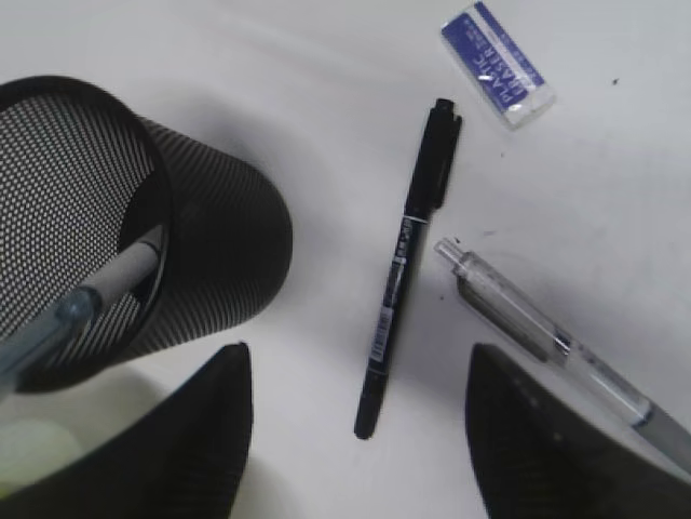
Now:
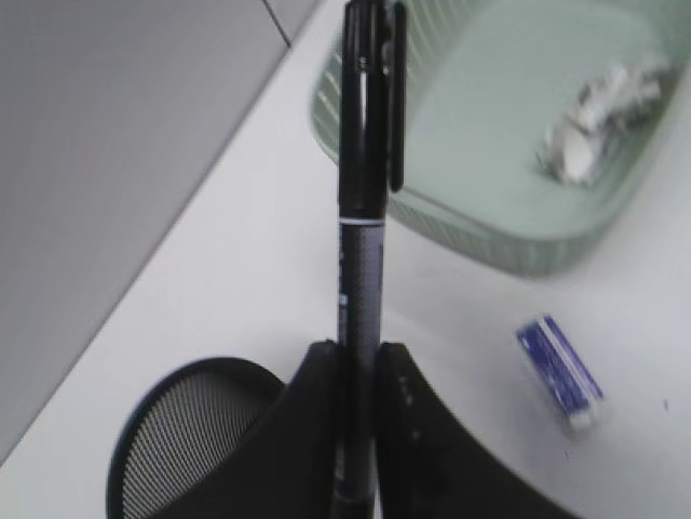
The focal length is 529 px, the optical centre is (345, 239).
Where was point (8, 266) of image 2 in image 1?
out of view
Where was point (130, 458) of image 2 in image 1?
out of view
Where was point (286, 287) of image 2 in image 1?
[166, 61]
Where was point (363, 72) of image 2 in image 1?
moved
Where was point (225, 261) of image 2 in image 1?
[81, 37]
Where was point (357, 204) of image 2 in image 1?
moved
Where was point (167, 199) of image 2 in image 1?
out of view
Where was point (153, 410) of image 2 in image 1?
out of view
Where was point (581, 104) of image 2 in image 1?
out of view
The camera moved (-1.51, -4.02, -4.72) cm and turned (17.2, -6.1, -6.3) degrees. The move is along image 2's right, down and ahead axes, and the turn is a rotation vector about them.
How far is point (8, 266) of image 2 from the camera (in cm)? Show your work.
Match in image 1: out of view, so can't triangulate
Depth by eye ≈ 29.4 cm
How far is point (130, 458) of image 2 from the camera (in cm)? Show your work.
Match in image 1: out of view, so can't triangulate
Depth by eye ≈ 20.3 cm
